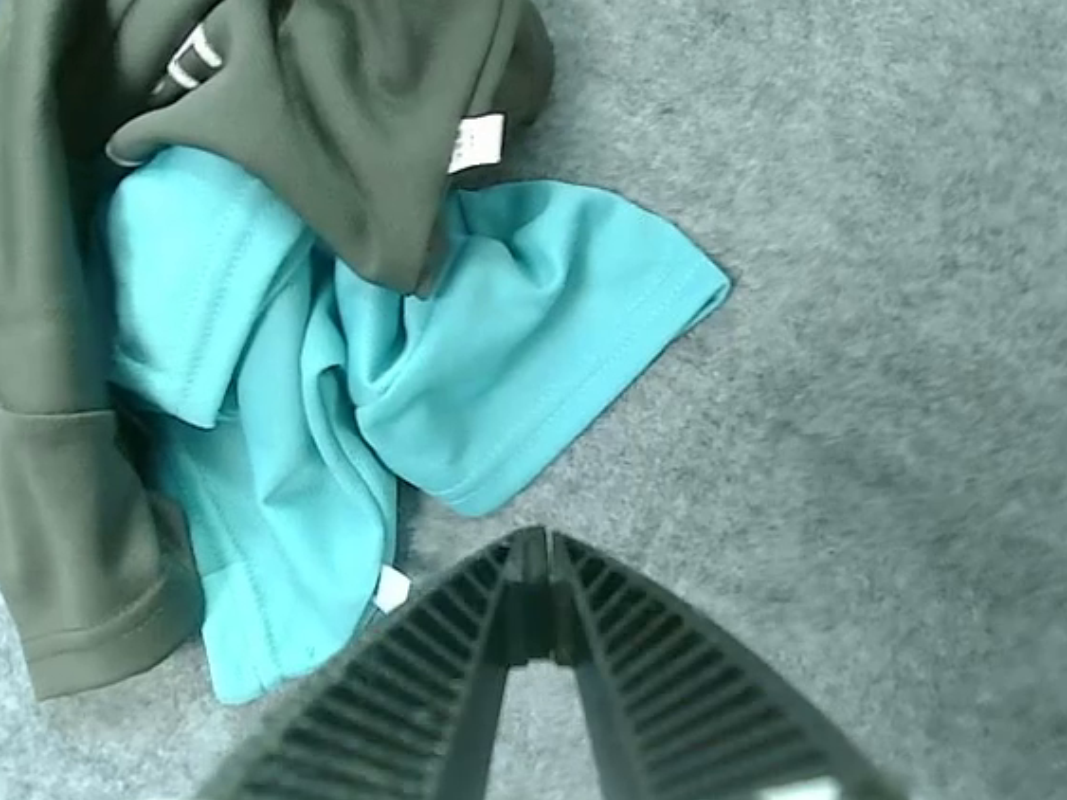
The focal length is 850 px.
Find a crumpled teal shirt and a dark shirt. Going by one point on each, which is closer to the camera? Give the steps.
Crumpled teal shirt: pixel (452, 378), depth ≈ 23.9 cm
Dark shirt: pixel (281, 84), depth ≈ 20.5 cm
Depths: 20.5 < 23.9
Closer: dark shirt
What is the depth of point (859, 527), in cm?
26.0
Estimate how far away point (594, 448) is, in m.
0.26
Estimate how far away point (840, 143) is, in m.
0.27
